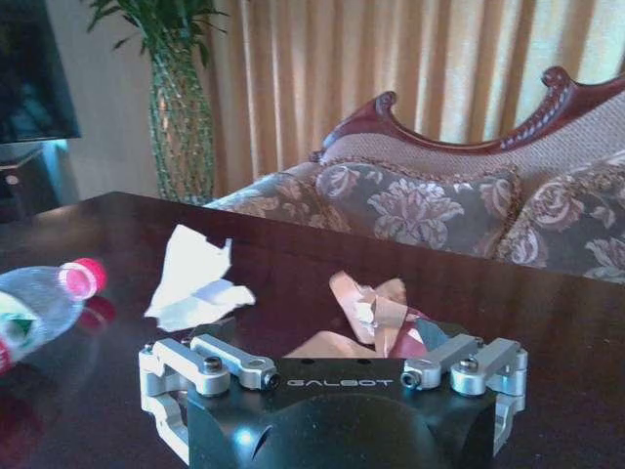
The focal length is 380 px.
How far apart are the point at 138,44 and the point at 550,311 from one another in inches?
111.27

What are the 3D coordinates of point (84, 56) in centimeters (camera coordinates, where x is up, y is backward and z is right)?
(105.8, -221.9, -131.3)

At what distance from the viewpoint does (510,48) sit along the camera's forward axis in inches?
66.54

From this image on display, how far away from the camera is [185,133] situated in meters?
1.939

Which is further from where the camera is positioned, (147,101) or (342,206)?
(147,101)

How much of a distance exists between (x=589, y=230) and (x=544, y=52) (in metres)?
0.999

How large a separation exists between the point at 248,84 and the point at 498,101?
1.426 metres

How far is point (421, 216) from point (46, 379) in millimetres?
1202

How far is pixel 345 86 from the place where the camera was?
6.951ft

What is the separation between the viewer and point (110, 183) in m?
2.492

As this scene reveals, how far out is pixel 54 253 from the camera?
439mm

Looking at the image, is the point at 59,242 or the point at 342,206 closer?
the point at 59,242

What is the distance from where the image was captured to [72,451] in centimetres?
20.2

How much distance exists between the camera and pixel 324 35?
2064 mm

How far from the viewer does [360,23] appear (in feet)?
6.412

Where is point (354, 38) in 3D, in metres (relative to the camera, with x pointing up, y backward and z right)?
(1.042, -2.000, 0.239)

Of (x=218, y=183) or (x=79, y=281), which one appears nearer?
(x=79, y=281)
